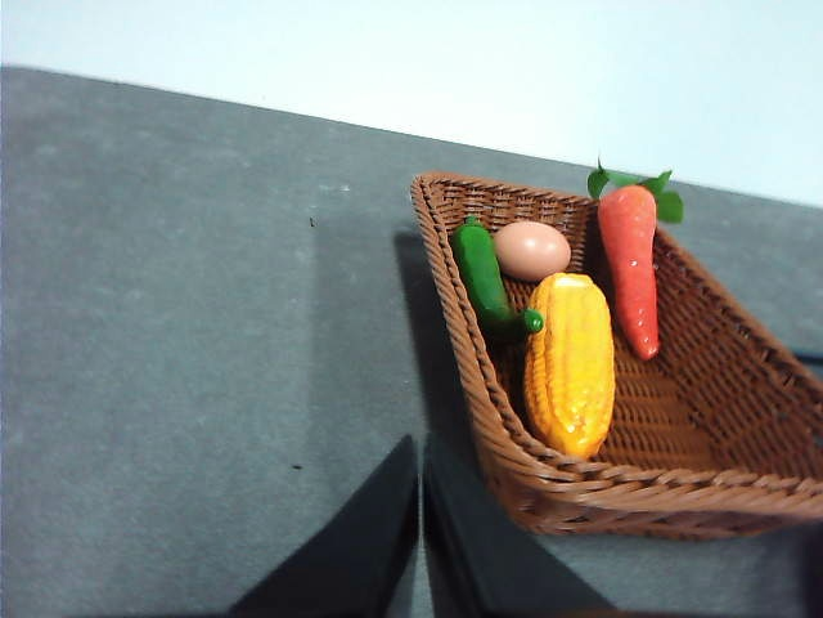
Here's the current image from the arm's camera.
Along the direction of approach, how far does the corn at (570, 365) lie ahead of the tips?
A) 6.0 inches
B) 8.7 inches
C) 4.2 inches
A
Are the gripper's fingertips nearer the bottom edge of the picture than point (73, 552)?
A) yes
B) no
B
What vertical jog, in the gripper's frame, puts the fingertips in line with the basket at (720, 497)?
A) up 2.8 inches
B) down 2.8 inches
B
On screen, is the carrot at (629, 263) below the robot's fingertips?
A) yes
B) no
B
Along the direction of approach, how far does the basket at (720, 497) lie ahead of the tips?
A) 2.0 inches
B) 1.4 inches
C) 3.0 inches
C
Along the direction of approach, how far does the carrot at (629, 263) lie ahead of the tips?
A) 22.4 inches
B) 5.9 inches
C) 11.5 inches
C
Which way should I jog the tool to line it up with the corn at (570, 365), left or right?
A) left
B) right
B
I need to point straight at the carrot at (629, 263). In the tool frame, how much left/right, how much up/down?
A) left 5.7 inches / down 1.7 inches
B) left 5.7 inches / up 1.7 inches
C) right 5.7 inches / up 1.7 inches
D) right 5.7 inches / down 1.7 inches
D
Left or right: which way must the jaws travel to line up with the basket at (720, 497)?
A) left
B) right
B
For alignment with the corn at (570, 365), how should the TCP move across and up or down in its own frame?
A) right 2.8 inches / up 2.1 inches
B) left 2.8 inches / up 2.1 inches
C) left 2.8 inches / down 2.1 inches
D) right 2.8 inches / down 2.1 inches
D
